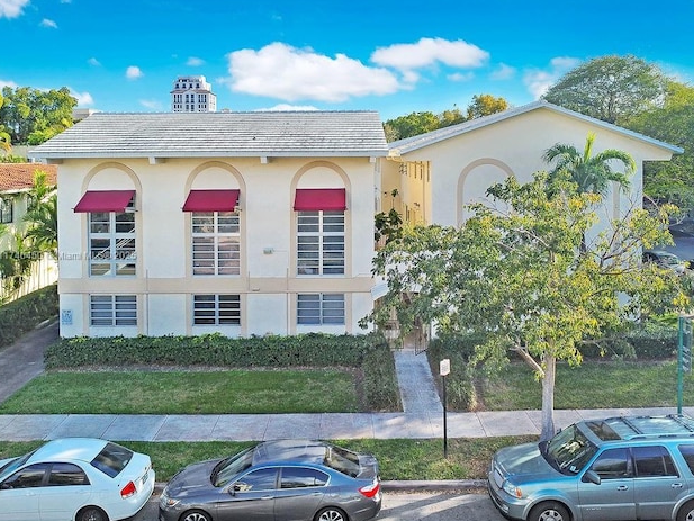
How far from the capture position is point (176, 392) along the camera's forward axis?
16386 millimetres

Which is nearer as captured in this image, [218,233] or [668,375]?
[668,375]

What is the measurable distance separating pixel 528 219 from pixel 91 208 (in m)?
13.3

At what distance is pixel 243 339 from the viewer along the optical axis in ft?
63.2

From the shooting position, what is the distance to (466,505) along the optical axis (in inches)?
432

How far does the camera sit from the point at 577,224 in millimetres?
12233

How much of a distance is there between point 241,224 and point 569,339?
11.7 meters

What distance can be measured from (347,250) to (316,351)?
3496mm

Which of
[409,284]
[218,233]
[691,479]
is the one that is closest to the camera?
[691,479]

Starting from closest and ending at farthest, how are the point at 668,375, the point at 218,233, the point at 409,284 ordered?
the point at 409,284 → the point at 668,375 → the point at 218,233

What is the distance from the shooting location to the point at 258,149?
63.2 ft

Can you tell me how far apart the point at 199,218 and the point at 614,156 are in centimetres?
1316

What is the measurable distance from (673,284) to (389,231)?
44.3 ft

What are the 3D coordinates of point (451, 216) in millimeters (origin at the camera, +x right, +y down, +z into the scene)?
(3429, -1439, 20445)

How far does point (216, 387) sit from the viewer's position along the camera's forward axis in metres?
16.7

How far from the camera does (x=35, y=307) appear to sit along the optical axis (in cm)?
2342

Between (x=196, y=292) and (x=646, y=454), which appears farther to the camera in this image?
(x=196, y=292)

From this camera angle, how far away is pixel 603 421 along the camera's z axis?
36.6ft

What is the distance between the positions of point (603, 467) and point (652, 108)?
39.6 m

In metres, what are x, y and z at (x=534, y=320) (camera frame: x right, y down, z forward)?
(3.46, 1.10, 11.51)

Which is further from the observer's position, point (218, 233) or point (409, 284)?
point (218, 233)

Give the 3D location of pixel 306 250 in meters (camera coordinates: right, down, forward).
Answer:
(-1.30, -0.33, 20.08)

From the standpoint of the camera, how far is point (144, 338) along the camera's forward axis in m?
19.1
